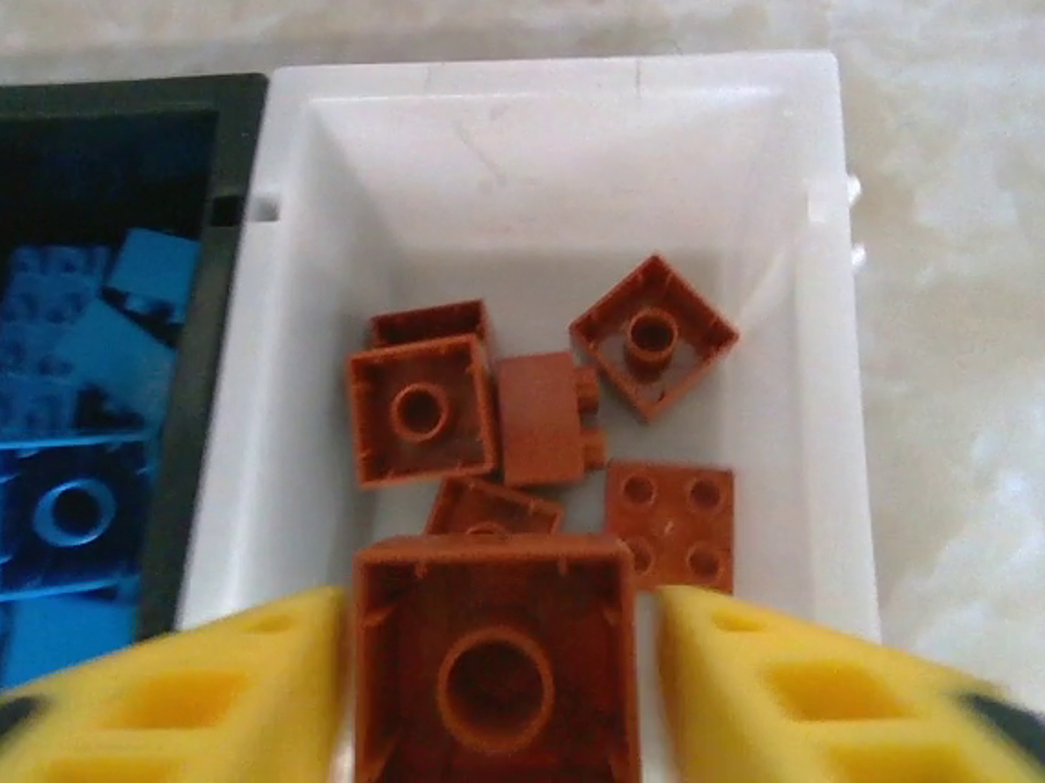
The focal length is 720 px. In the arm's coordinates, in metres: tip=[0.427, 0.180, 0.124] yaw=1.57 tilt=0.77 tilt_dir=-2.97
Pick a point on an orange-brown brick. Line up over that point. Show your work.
Orange-brown brick: at (495, 675)
Where the gripper would land: (503, 623)
Error right in the picture ≈ -0.001 m
Error up in the picture ≈ -0.007 m
Picture right, in the arm's axes = (cos(yaw), sin(yaw)) = (cos(1.57), sin(1.57)) = (0.001, 1.000)
Picture up, in the arm's axes = (-sin(yaw), cos(yaw)) = (-1.000, 0.001)
Move = error right * picture right + error up * picture up = -0.001 * (0.001, 1.000) + (-0.007) * (-1.000, 0.001) = (0.007, -0.001) m
New position = tip + move = (0.427, 0.180) + (0.007, -0.001) = (0.434, 0.179) m
Distance to move = sqrt(0.007^2 + (-0.001)^2) = 0.007 m
Lined up to begin with (within 0.02 m)? 0.007 < 0.02, so yes
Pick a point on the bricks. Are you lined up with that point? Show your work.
Bricks: at (420, 412)
Where the gripper would land: (503, 623)
Error right in the picture ≈ -0.031 m
Error up in the picture ≈ 0.044 m
Picture right, in the arm's axes = (cos(yaw), sin(yaw)) = (cos(1.57), sin(1.57)) = (0.001, 1.000)
Picture up, in the arm's axes = (-sin(yaw), cos(yaw)) = (-1.000, 0.001)
Move = error right * picture right + error up * picture up = -0.031 * (0.001, 1.000) + 0.044 * (-1.000, 0.001) = (-0.044, -0.031) m
New position = tip + move = (0.427, 0.180) + (-0.044, -0.031) = (0.383, 0.149) m
Distance to move = sqrt((-0.044)^2 + (-0.031)^2) = 0.054 m
Lined up (within 0.02 m)? 0.054 >= 0.02, so no
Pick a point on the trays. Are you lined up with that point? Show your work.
Trays: at (553, 145)
Where the gripper would land: (503, 623)
Error right in the picture ≈ 0.005 m
Error up in the picture ≈ 0.099 m
Picture right, in the arm's axes = (cos(yaw), sin(yaw)) = (cos(1.57), sin(1.57)) = (0.001, 1.000)
Picture up, in the arm's axes = (-sin(yaw), cos(yaw)) = (-1.000, 0.001)
Move = error right * picture right + error up * picture up = 0.005 * (0.001, 1.000) + 0.099 * (-1.000, 0.001) = (-0.099, 0.005) m
New position = tip + move = (0.427, 0.180) + (-0.099, 0.005) = (0.328, 0.185) m
Distance to move = sqrt((-0.099)^2 + 0.005^2) = 0.099 m
Lined up (within 0.02 m)? 0.099 >= 0.02, so no
